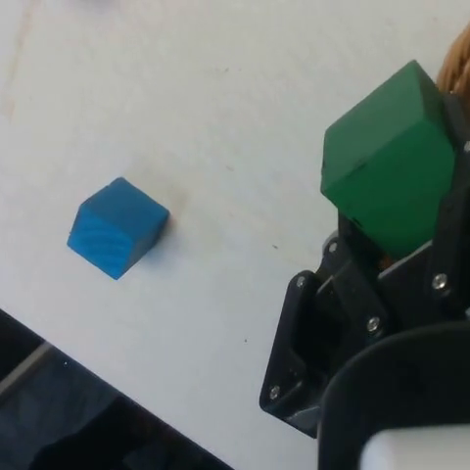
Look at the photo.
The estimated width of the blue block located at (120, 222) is 6.6 cm.
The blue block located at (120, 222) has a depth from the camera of 45.4 cm.
